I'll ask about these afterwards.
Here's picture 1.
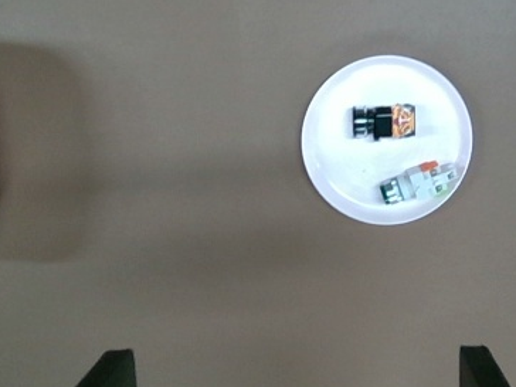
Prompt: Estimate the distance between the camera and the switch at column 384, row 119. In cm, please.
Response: Roughly 58.6 cm

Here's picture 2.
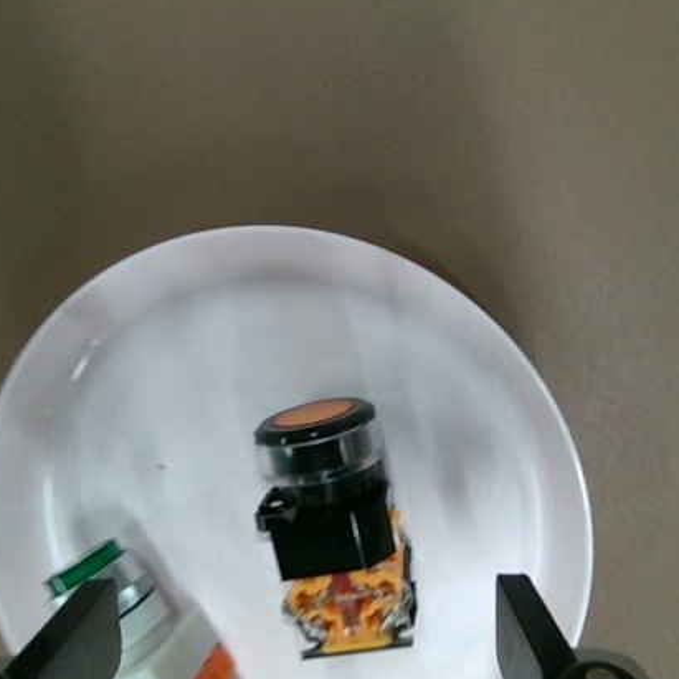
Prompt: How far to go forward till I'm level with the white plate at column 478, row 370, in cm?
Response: Roughly 2.6 cm

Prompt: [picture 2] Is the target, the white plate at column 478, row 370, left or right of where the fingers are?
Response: Right

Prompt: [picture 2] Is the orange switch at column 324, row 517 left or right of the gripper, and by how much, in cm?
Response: 0.4 cm right

